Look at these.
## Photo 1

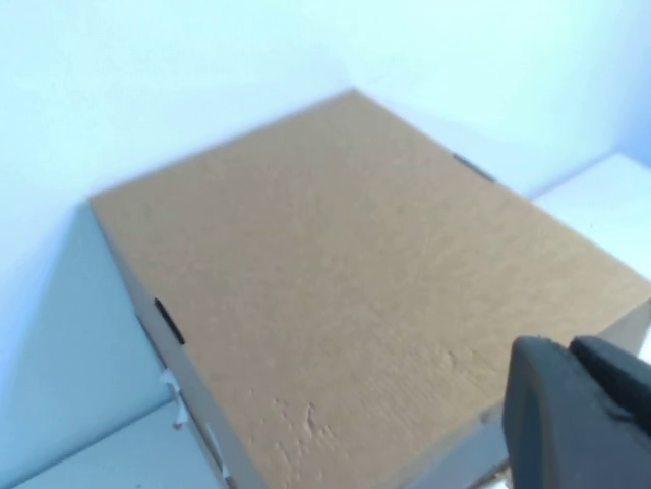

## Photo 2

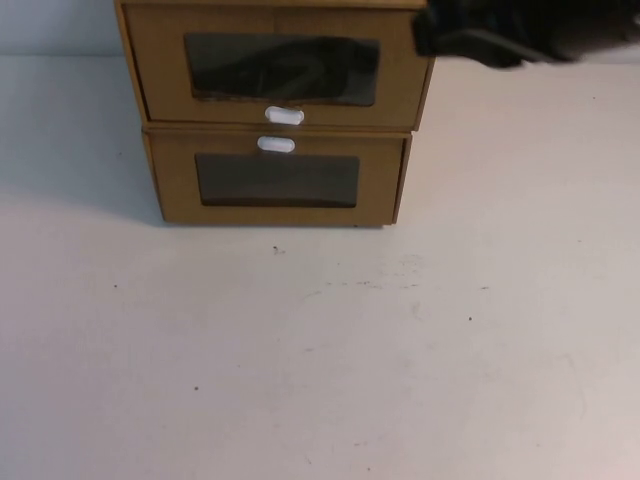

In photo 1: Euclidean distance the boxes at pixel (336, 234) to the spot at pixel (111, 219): 18 cm
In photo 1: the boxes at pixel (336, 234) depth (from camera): 46 cm
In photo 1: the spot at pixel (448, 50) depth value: 63 cm
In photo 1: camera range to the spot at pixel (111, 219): 49 cm
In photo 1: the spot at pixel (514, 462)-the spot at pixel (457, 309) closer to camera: the spot at pixel (514, 462)
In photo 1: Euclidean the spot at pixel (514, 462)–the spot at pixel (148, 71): 43 cm
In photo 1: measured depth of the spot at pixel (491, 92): 71 cm
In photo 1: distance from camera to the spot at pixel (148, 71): 47 cm
